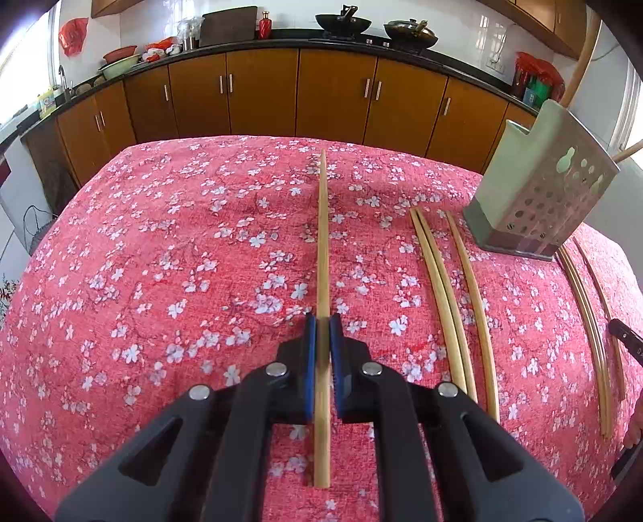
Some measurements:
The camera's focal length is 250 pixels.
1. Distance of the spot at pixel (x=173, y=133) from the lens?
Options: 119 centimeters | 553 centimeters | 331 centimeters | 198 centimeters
119 centimeters
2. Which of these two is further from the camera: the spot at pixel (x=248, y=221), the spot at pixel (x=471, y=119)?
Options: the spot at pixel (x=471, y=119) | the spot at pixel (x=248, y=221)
the spot at pixel (x=471, y=119)
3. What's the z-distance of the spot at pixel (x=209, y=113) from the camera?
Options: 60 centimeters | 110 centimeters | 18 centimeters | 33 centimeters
110 centimeters
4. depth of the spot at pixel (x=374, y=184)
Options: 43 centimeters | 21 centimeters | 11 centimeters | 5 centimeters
21 centimeters
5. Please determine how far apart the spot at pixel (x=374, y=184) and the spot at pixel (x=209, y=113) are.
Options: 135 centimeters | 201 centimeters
135 centimeters
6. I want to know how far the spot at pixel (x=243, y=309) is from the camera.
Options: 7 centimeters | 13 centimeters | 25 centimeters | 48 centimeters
13 centimeters
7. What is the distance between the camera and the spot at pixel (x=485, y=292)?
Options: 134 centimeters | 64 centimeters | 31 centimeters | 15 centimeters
15 centimeters
